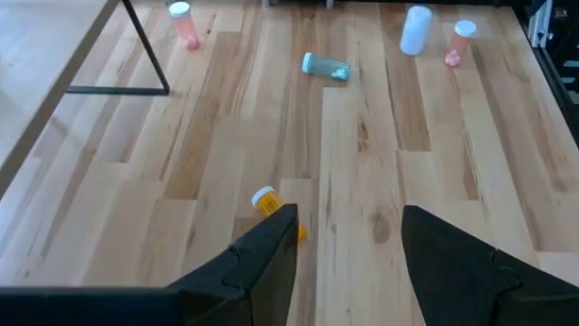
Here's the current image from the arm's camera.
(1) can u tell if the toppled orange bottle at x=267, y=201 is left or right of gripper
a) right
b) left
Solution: b
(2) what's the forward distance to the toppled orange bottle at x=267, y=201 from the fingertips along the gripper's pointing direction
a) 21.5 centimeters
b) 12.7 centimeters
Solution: a
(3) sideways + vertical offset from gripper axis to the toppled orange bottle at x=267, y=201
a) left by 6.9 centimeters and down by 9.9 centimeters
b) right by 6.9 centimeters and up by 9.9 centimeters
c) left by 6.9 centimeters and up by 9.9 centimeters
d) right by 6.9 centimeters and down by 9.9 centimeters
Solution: a
